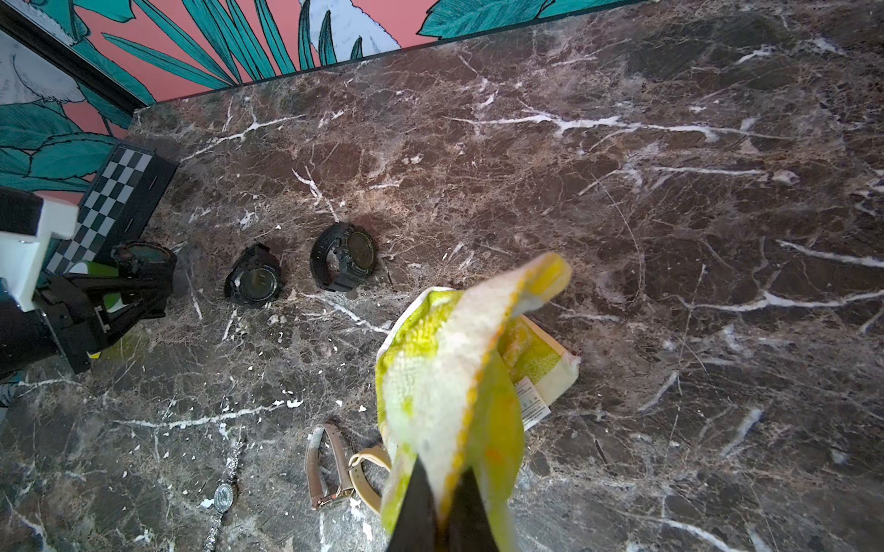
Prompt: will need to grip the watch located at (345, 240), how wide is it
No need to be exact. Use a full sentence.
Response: Measured across, the watch located at (345, 240) comes to 8 centimeters.

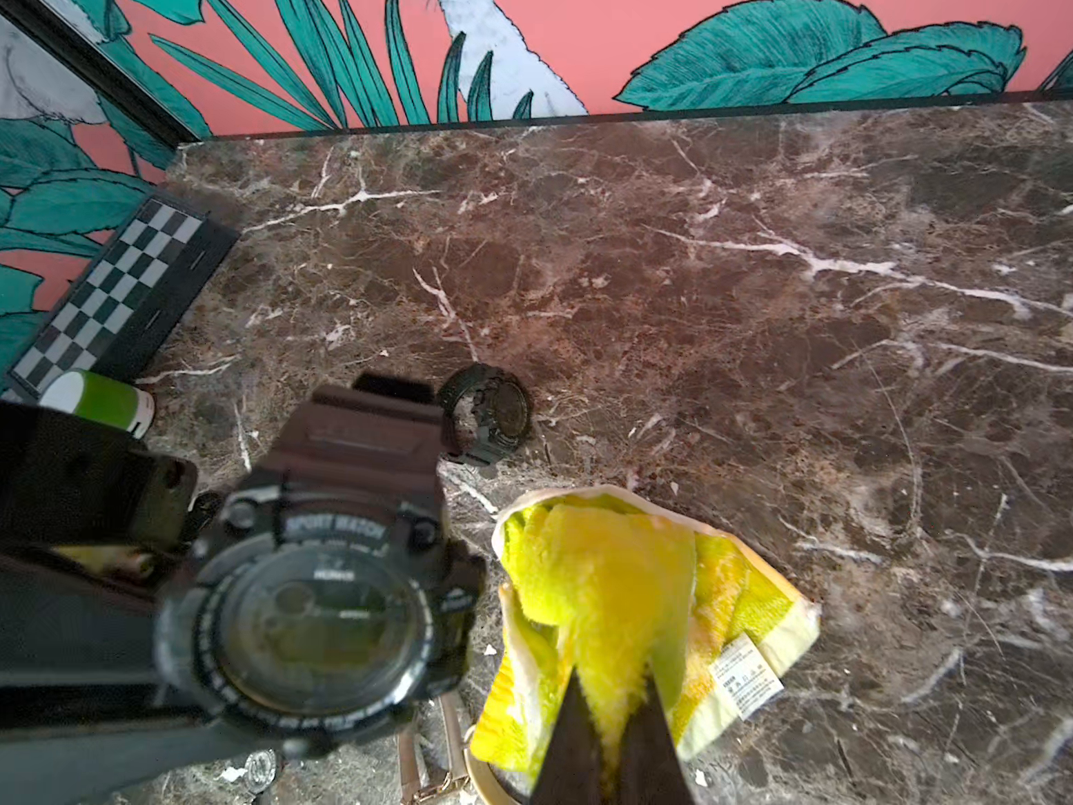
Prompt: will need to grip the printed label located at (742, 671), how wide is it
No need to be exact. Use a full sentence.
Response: Measured across, the printed label located at (742, 671) comes to 3 centimeters.

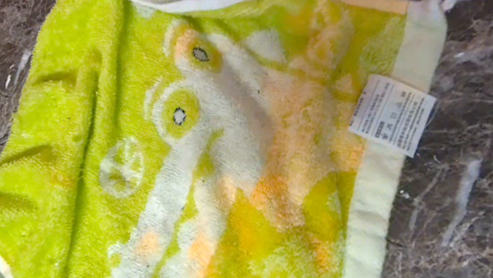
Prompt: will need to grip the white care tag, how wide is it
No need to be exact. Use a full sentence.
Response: Measured across, the white care tag comes to 3 centimeters.

